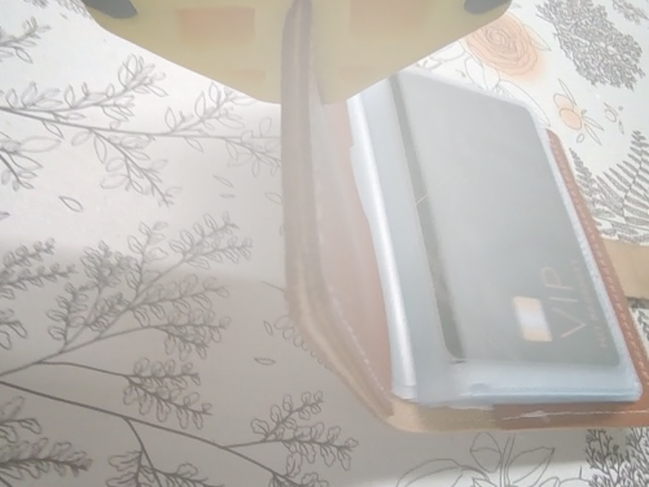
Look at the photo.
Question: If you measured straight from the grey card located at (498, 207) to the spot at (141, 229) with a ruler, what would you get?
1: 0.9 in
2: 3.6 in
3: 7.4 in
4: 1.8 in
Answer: 2

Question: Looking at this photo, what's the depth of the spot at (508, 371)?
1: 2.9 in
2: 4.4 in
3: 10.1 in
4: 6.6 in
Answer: 2

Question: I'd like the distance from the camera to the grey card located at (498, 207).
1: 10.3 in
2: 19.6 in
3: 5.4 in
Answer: 3

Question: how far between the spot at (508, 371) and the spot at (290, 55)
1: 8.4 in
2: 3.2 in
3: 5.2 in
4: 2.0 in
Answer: 2

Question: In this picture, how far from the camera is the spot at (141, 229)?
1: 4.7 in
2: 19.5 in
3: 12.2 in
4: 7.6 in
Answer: 1

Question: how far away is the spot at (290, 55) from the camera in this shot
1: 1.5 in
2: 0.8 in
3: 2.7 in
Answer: 3

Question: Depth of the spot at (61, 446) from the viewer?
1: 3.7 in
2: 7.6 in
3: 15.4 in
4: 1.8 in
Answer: 1

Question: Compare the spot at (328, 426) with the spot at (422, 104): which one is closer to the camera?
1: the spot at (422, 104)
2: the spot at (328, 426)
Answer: 2

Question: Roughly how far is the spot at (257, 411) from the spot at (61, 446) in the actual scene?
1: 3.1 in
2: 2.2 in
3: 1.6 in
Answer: 3

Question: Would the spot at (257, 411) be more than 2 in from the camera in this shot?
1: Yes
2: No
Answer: 1

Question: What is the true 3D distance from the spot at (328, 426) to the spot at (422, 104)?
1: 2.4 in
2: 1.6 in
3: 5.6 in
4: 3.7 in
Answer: 4

